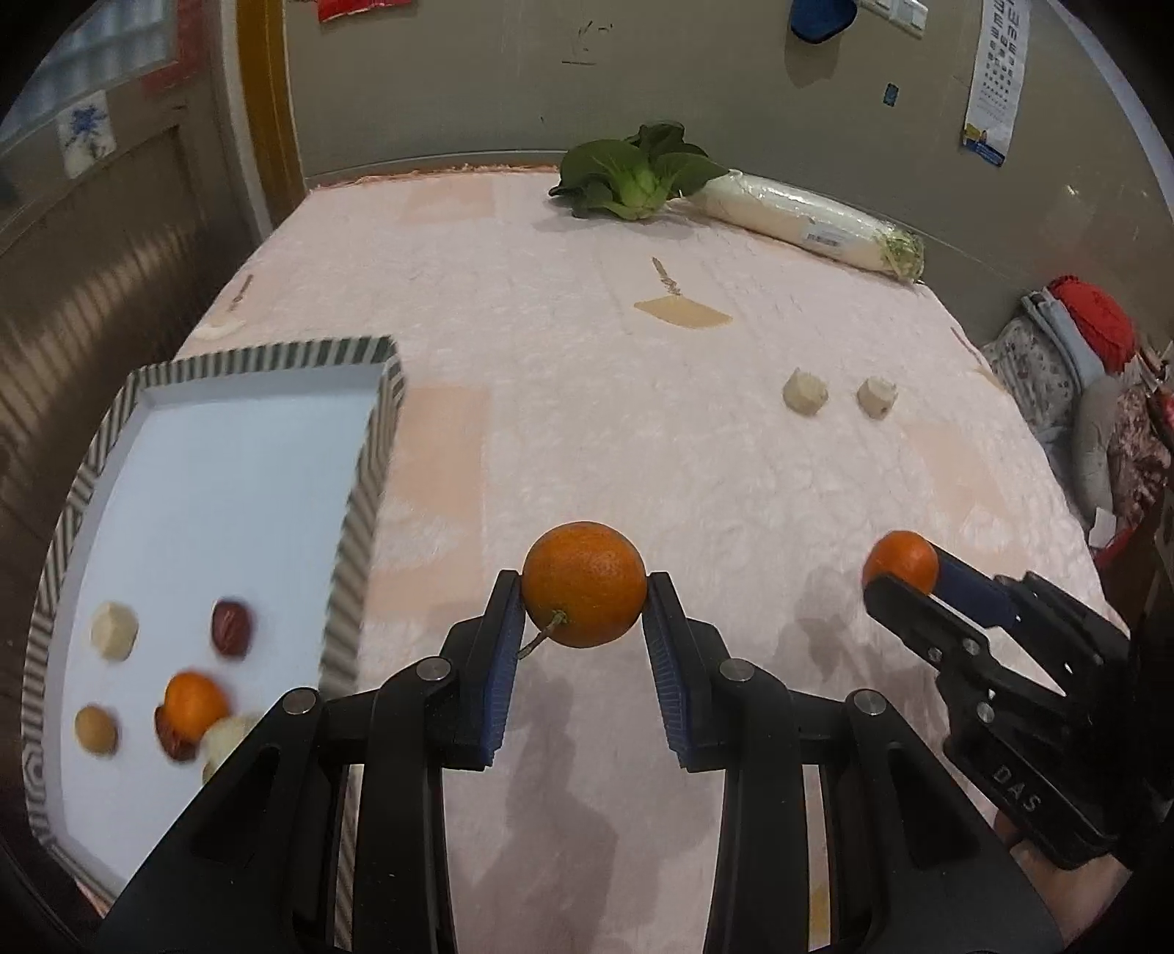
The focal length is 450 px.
Is it false that the white tray seen at (218, 481) sits left of the photo's centre?

no

Scanning this image left to right, as in English, would you reach the white tray seen at (218, 481) before or after the centre?

before

